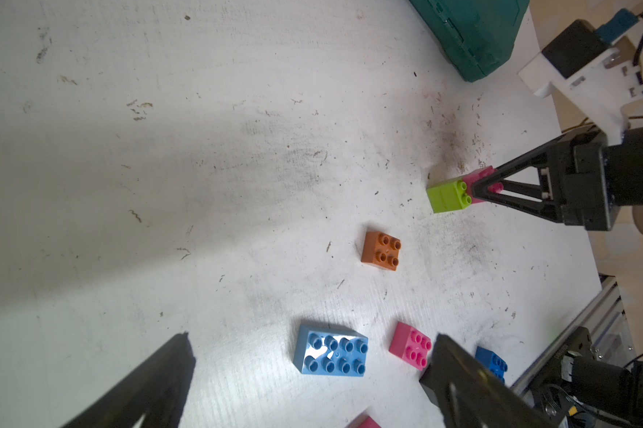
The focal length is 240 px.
<question>Measure the gap from the fingertips to the lime green brick at x=450, y=198.
A: 27.0 centimeters B: 14.1 centimeters</question>
<answer>A</answer>
<question>Say how far the tool tip is from the orange brick at x=382, y=247.
A: 16.9 centimeters B: 33.8 centimeters</question>
<answer>A</answer>
<question>Tell me if the pink lego brick at x=411, y=345 is further right than the fingers.
A: Yes B: No</question>
<answer>A</answer>
<question>How far ahead of the fingertips, along the gripper's axis, is the pink lego brick at x=411, y=345?
A: 10.1 centimeters B: 16.2 centimeters C: 26.0 centimeters</question>
<answer>A</answer>
